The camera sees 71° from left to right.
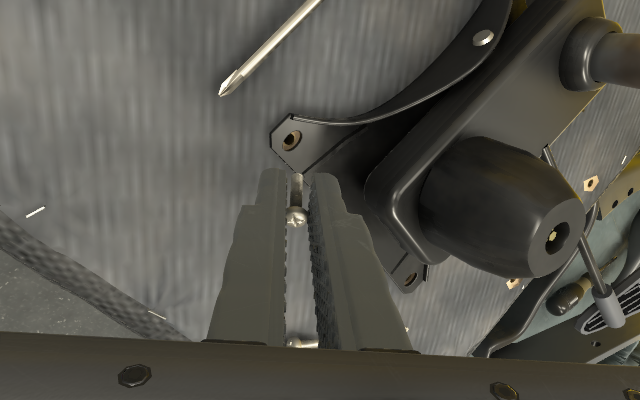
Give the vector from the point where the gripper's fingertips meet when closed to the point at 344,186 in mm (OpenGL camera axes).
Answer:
(25, 6, -61)

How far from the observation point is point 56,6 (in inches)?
6.79

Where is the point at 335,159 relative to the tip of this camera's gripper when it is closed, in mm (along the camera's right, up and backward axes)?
(19, 21, -50)

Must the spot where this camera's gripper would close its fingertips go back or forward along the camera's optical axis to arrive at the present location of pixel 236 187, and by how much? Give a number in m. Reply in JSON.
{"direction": "forward", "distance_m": 0.030}

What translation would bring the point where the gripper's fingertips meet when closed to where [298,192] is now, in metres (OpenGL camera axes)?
(0.000, 0.001, -0.007)

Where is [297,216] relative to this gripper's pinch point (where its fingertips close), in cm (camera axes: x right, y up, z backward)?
(0.0, -1.0, 0.5)

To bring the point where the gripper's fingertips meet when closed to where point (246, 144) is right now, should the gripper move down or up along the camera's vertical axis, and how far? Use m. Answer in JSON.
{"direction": "up", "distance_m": 0.026}

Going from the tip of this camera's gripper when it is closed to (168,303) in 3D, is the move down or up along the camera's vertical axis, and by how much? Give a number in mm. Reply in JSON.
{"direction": "down", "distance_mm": 58}

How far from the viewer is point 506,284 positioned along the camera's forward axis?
1.328 ft

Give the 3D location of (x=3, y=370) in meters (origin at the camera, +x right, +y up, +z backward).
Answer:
(-0.046, -0.025, -0.065)

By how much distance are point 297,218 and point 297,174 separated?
2.8 centimetres

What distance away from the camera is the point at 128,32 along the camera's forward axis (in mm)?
187

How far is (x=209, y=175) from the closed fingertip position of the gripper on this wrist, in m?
0.05

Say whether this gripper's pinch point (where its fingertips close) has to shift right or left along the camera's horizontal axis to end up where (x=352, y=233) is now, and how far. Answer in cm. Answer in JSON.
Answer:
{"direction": "right", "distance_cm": 2.1}

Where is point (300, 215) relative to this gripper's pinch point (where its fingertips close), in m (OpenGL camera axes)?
(0.002, -0.009, 0.005)

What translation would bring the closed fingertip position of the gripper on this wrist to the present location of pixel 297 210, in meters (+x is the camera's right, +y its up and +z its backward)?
(0.000, -0.007, 0.006)

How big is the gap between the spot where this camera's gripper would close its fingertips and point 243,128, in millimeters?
48

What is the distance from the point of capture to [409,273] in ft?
1.08
